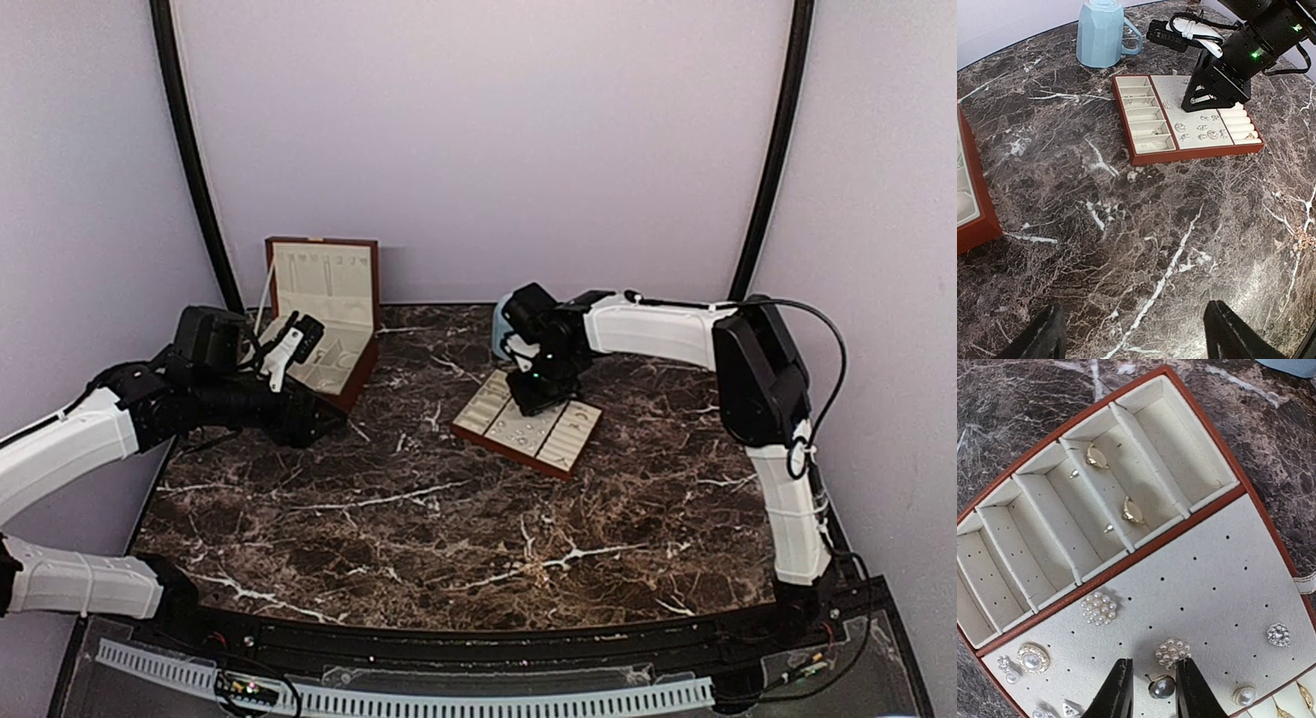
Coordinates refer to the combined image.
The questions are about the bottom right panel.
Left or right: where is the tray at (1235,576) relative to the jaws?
Right, as far as I can tell.
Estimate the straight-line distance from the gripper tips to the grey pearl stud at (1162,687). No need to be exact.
The grey pearl stud at (1162,687) is 1 cm away.
